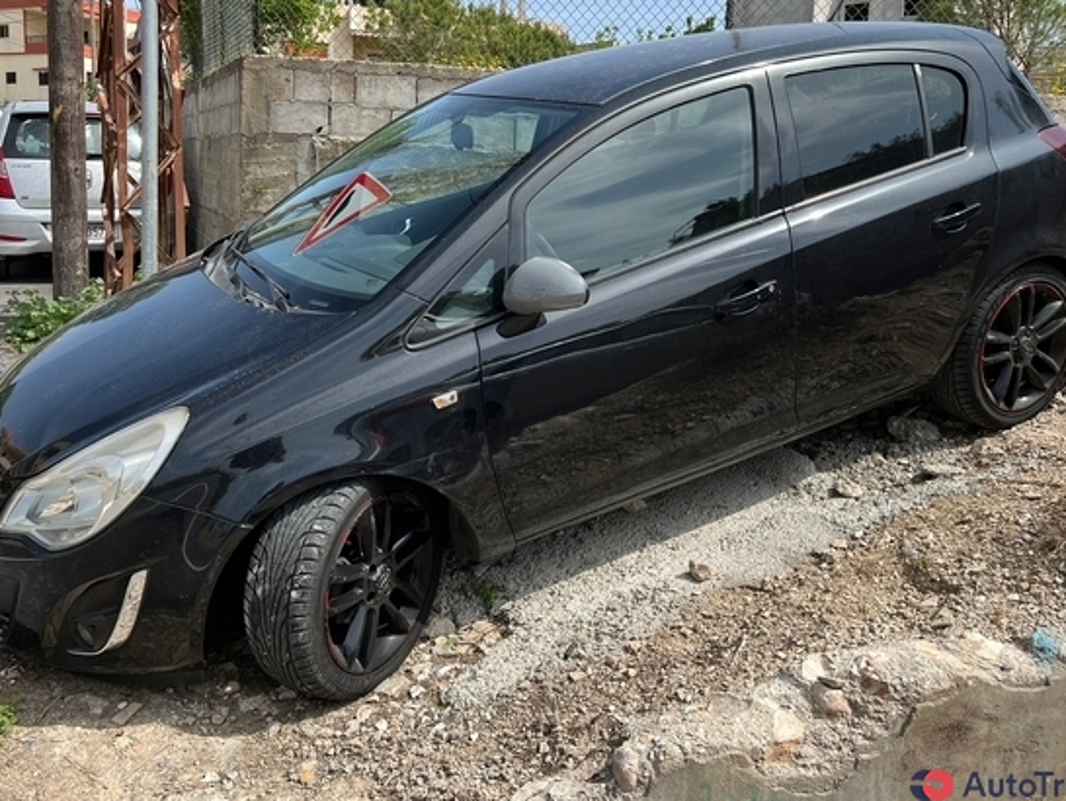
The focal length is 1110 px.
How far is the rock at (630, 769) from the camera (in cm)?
271.3
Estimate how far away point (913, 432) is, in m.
4.363
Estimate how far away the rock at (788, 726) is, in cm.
277.7
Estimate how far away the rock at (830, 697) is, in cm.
282.6
